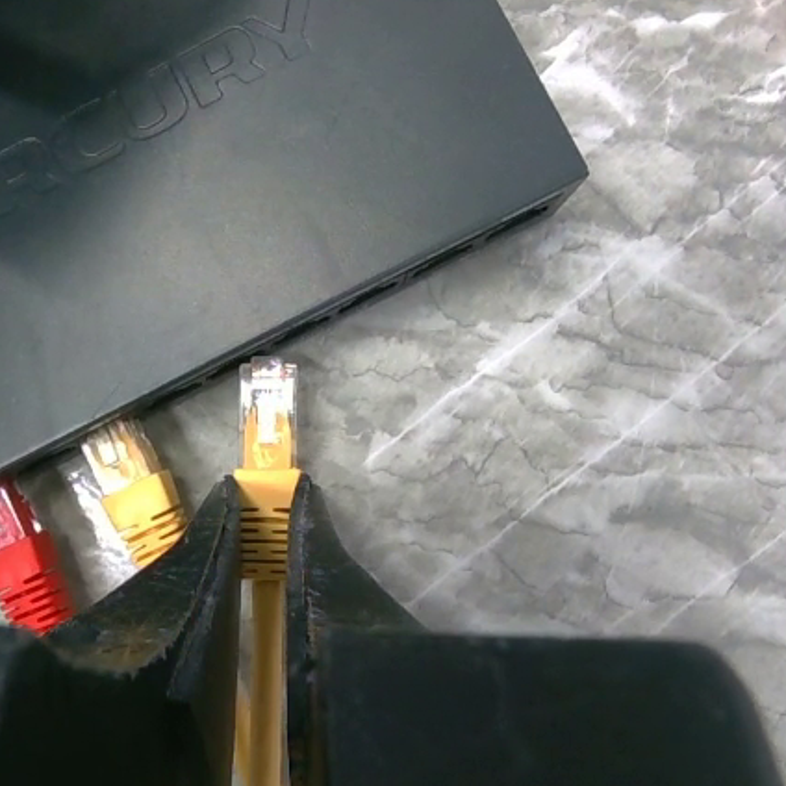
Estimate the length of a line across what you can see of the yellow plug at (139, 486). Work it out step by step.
True span ≈ 1.4 cm
Edges: (105, 507), (167, 471)
Apparent span = √((167 - 105)² + (507 - 471)²) = 72 px
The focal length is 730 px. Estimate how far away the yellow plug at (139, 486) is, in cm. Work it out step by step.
Depth = focal length · true span / apparent span = 730 · 1.4 / 72 = 14.2 cm
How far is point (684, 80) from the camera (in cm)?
15.2
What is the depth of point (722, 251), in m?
0.150
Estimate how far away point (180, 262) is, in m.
0.135
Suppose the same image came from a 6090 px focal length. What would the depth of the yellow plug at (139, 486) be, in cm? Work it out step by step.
Depth = focal length · true span / apparent span = 6090 · 1.4 / 72 = 118.4 cm
